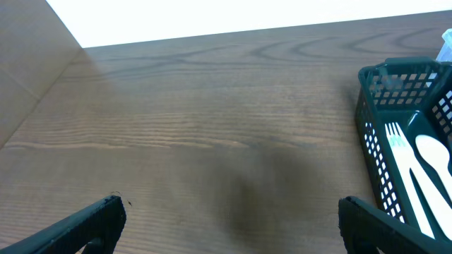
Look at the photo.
Measured at the fingertips, my distance to the white spoon at pixel (x=432, y=149) is 14.2 inches.
The black basket at pixel (x=405, y=92) lies roughly 14.7 inches from the fingertips.
